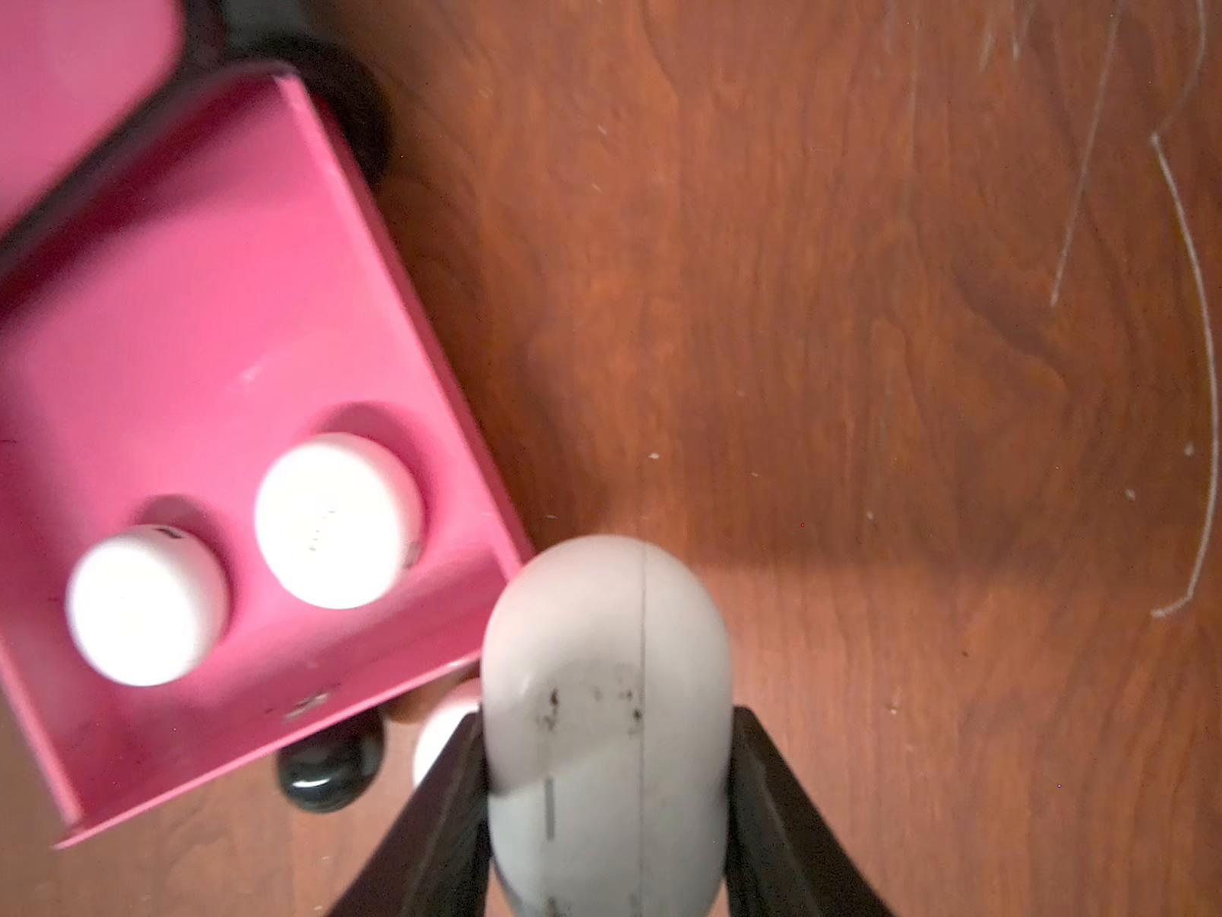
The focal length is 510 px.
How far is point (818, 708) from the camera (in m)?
0.151
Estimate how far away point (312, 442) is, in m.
0.147
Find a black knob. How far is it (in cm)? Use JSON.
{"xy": [325, 766], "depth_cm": 14.6}
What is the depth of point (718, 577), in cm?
15.5
